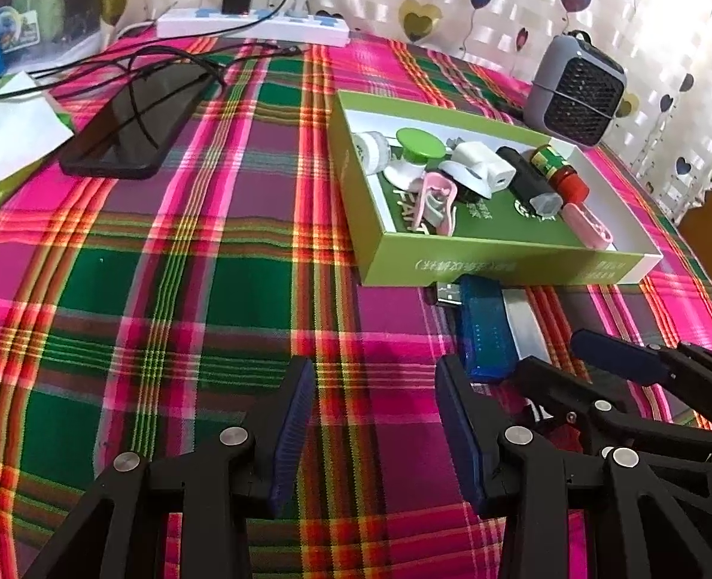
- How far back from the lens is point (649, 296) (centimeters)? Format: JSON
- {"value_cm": 23.3}
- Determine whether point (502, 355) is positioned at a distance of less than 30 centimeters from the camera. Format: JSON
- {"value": true}
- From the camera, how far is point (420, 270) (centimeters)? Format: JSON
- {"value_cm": 16.7}
